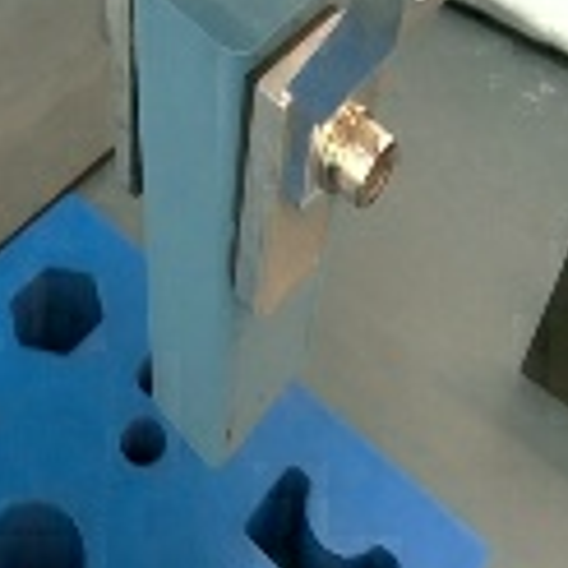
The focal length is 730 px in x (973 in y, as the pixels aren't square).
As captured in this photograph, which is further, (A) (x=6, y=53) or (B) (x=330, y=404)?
(A) (x=6, y=53)

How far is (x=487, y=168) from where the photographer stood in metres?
0.49

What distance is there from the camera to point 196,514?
0.877 feet

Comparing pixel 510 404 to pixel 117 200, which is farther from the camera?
pixel 117 200

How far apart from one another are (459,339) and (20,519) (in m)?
0.24

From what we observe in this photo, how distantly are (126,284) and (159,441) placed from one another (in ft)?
0.21

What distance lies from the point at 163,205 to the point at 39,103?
29.6cm

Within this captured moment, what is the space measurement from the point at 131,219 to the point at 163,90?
0.985 feet

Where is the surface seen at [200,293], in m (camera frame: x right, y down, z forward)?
(-0.019, 0.002, 0.161)

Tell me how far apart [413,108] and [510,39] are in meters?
0.11

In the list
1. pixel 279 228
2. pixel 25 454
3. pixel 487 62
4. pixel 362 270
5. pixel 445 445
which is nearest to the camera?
pixel 279 228

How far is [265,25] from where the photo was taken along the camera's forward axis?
0.12 meters

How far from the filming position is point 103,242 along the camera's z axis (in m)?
0.34

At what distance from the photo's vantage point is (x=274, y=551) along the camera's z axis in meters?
0.30

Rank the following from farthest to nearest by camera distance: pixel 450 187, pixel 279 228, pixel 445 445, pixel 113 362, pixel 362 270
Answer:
pixel 450 187 → pixel 362 270 → pixel 445 445 → pixel 113 362 → pixel 279 228

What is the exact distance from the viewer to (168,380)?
18.9cm

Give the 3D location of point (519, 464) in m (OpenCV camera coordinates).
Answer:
(0.111, 0.065, 0.363)

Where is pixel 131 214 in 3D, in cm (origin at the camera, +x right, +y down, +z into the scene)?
(-9.1, -3.1, 42.9)

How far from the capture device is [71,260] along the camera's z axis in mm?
332

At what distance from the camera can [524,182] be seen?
0.48 meters

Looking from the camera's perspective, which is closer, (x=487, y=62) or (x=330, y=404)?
(x=330, y=404)

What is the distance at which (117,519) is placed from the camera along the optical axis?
0.26 metres

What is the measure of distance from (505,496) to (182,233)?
24.8 centimetres
